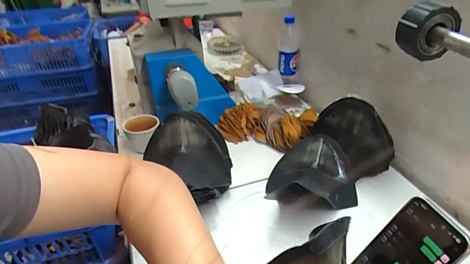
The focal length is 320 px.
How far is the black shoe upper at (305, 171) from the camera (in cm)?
63.3
